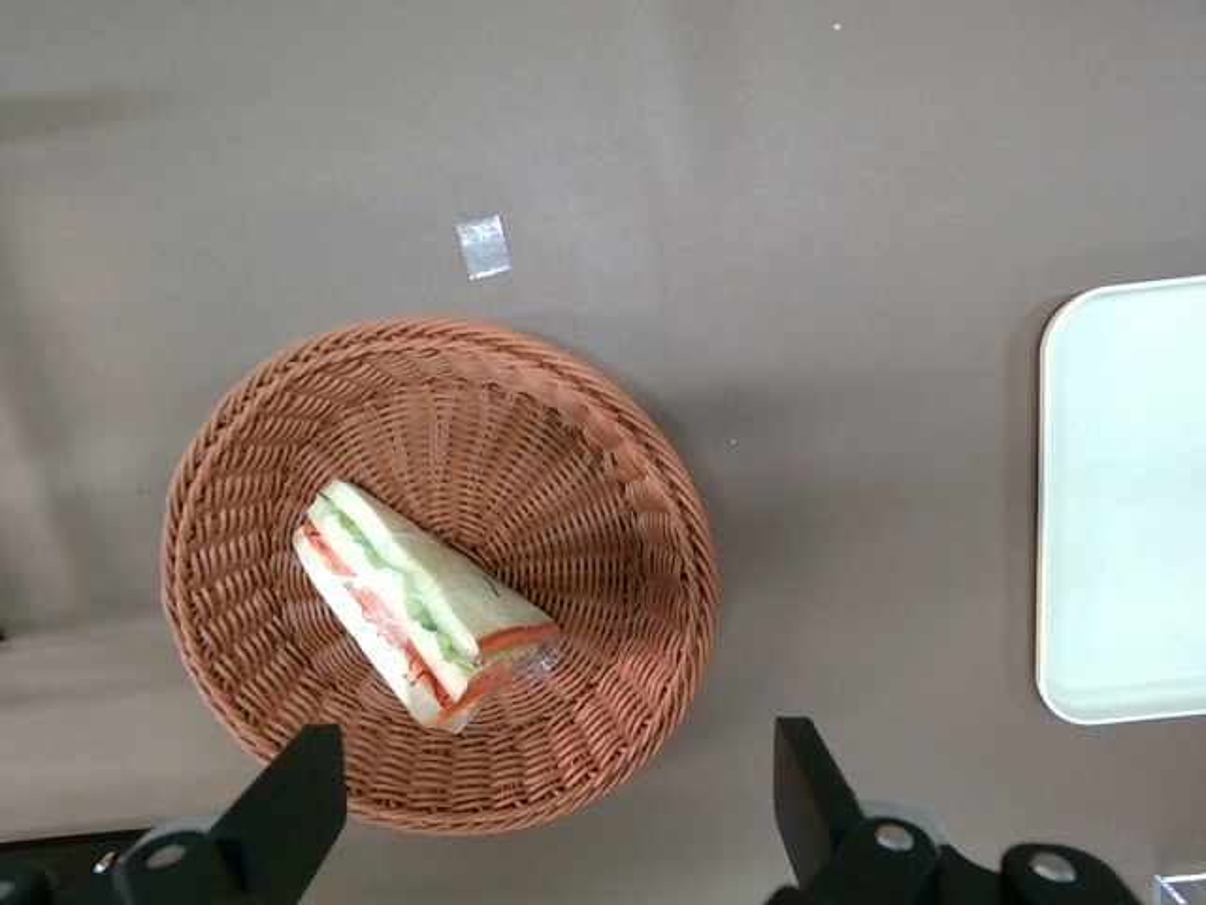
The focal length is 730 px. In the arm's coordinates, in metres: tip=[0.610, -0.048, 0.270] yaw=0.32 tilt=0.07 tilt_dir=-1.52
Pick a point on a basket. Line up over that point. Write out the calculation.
Basket: pixel (622, 474)
Going straight down, the gripper lands at: (592, 452)
Error right in the picture ≈ 0.016 m
Error up in the picture ≈ -0.011 m
Picture right, in the arm's axes = (cos(yaw), sin(yaw)) = (cos(0.32), sin(0.32)) = (0.949, 0.315)
Picture up, in the arm's axes = (-sin(yaw), cos(yaw)) = (-0.315, 0.949)
Move = error right × picture right + error up × picture up = 0.016 × (0.949, 0.315) + (-0.011) × (-0.315, 0.949) = (0.019, -0.005) m
Target = tip + move = (0.610, -0.048) + (0.019, -0.005) = (0.629, -0.053) m
Distance to move = √(0.019² + (-0.005)²) = 0.01965 m
Lined up before the move (within 0.02 m)? 0.01965 < 0.02, so yes
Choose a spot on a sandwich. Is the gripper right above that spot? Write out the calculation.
Sandwich: pixel (419, 604)
Going straight down, the gripper lands at: (592, 452)
Error right in the picture ≈ -0.080 m
Error up in the picture ≈ -0.054 m
Picture right, in the arm's axes = (cos(yaw), sin(yaw)) = (cos(0.32), sin(0.32)) = (0.949, 0.315)
Picture up, in the arm's axes = (-sin(yaw), cos(yaw)) = (-0.315, 0.949)
Move = error right × picture right + error up × picture up = -0.080 × (0.949, 0.315) + (-0.054) × (-0.315, 0.949) = (-0.059, -0.076) m
Target = tip + move = (0.610, -0.048) + (-0.059, -0.076) = (0.551, -0.124) m
Distance to move = √((-0.059)² + (-0.076)²) = 0.096 m
Lined up (within 0.02 m)? 0.096 ≥ 0.02, so no
